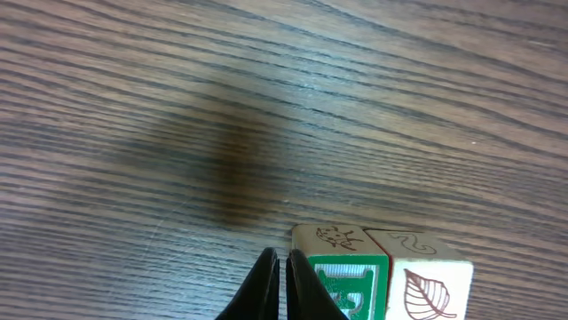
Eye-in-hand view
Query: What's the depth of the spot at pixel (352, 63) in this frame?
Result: 12.0 cm.
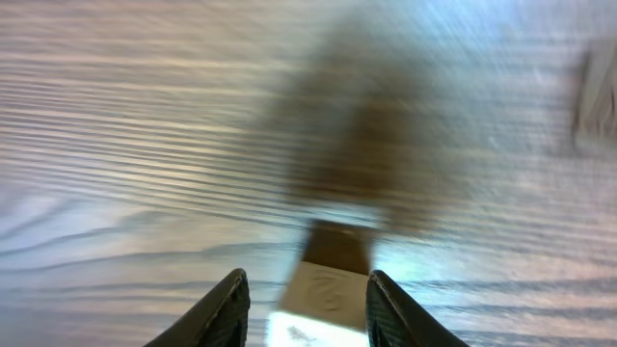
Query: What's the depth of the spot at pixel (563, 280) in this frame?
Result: 10.4 cm.
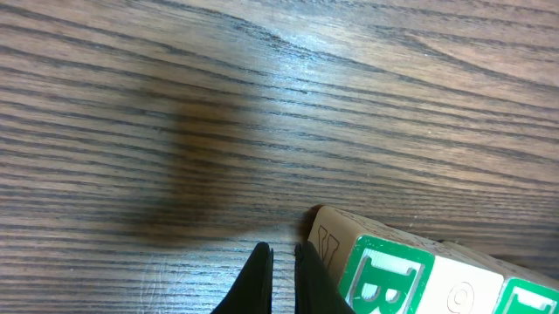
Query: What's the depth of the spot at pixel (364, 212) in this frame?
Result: 11.7 cm.
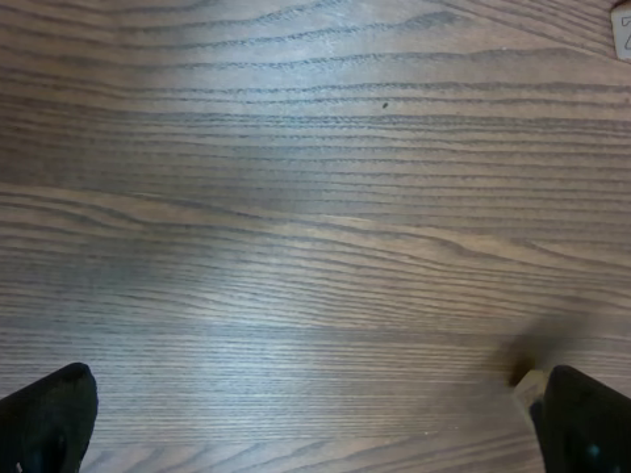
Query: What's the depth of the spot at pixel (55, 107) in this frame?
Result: 19.2 cm.
